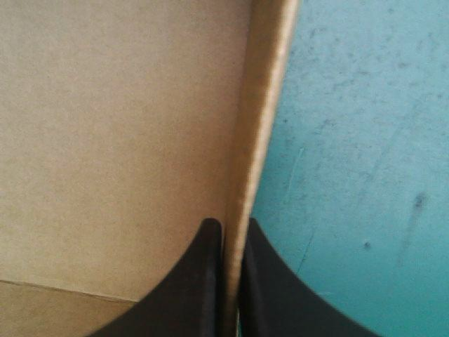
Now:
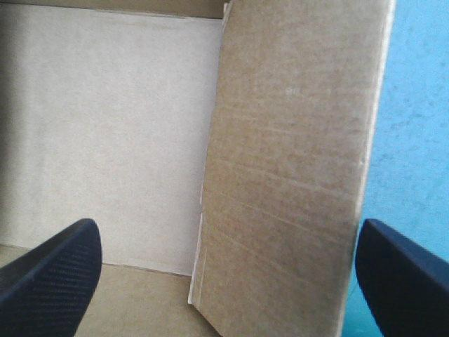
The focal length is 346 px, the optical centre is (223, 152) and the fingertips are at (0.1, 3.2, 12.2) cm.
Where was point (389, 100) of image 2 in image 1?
[331, 55]
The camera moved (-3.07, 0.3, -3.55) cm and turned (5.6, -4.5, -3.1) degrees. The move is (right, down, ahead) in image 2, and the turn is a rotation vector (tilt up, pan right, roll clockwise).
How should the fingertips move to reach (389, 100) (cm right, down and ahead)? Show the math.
In image 1: (331, 55)
Lens distortion: small
Corrected for the turn = (331, 55) rotated by (-5.6, 4.5, 3.1) degrees = (363, 95)
Shift in x = 363 - 389 = -26 px
Pixels from centre = 363 - 223 = 140 px
Depth = (focal length * move right - pixels from centre * move ahead) / shift = (346 * (-3.07) - 140 * (-3.55)) / (-26) = (-1062.22 - (-497)) / (-26) = -565.22 / (-26) = 21.7 cm
Right of the camera = (x - centre x) * depth / focal length = (389 - 223) * 21.7 / 346 = 10.4 cm
Down from the camera = (y - centre y) * depth / focal length = (100 - 152) * 21.7 / 346 = -3.3 cm
Offset = (right, down, depth) - fingertips = (10.4, -3.3, 21.7) - (0.1, 3.2, 12.2) = (10.3, -6.5, 9.5) cm
Would the fingertips close on that exact spot? no
